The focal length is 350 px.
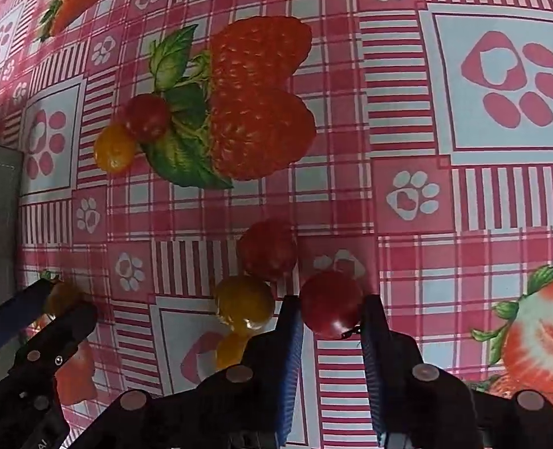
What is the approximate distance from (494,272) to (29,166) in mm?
257

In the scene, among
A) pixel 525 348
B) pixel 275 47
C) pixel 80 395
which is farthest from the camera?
pixel 80 395

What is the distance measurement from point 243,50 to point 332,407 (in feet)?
0.512

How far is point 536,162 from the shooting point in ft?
0.344

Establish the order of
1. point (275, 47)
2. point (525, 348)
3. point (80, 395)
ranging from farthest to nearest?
point (80, 395) → point (275, 47) → point (525, 348)

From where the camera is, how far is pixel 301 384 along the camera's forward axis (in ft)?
0.435

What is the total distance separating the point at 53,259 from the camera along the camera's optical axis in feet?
0.576

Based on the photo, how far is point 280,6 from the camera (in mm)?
136

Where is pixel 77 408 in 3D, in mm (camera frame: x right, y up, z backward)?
(-131, -115, -175)

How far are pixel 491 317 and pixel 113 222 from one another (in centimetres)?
17.2

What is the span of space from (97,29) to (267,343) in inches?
7.92

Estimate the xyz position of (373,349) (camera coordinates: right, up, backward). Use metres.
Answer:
(0.026, -0.035, -0.089)

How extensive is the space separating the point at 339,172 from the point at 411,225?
3.3 centimetres

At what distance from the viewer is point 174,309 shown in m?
0.149

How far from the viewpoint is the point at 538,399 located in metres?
0.056

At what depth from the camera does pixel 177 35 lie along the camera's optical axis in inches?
5.97

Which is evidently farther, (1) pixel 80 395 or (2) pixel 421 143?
(1) pixel 80 395

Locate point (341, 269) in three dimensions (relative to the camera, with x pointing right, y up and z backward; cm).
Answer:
(2.4, -1.7, -12.8)

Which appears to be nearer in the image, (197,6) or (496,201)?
(496,201)

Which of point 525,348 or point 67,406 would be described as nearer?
point 525,348

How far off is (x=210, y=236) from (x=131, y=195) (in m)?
0.047

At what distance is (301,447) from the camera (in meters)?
0.133

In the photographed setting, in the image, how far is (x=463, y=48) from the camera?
113 millimetres
